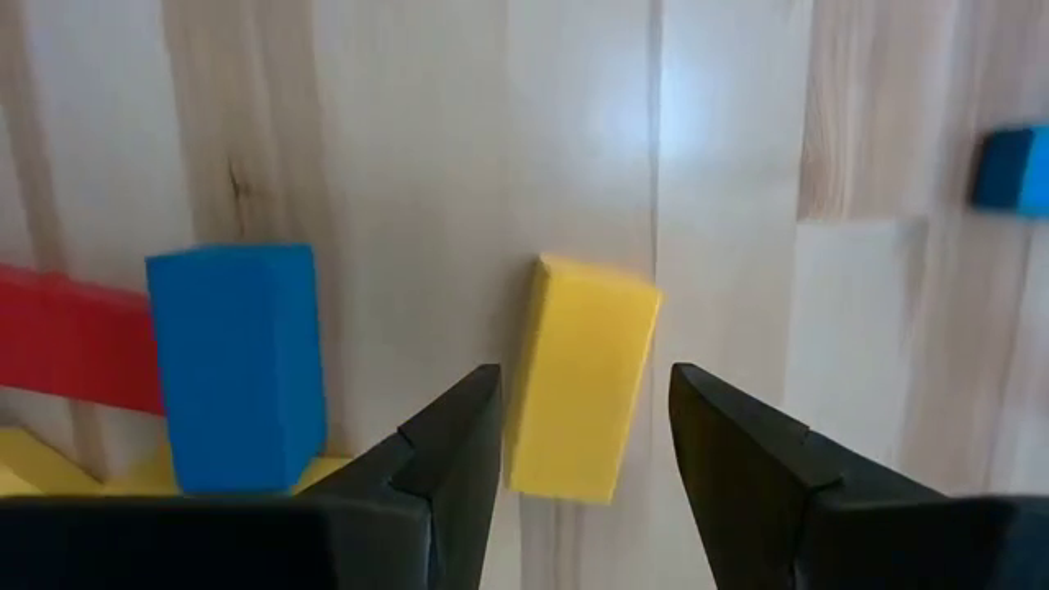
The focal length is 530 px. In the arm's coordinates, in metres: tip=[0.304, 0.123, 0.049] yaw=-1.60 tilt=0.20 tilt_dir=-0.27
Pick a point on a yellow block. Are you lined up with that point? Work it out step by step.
Yellow block: at (582, 377)
Spot straight below the gripper: (573, 359)
Error right in the image ~ 0.002 m
Error up in the image ~ -0.005 m
Image right, in the arm's axes = (cos(yaw), sin(yaw)) = (cos(-1.60), sin(-1.60)) = (-0.029, -1.000)
Image up, in the arm's axes = (-sin(yaw), cos(yaw)) = (1.000, -0.029)
Move = error right * image right + error up * image up = 0.002 * (-0.029, -1.000) + (-0.005) * (1.000, -0.029) = (-0.005, -0.002) m
New position = tip + move = (0.304, 0.123) + (-0.005, -0.002) = (0.299, 0.121) m
Distance to move = sqrt((-0.005)**2 + (-0.002)**2) = 0.005 m
Lined up (within 0.02 m)? 0.005 < 0.02, so yes
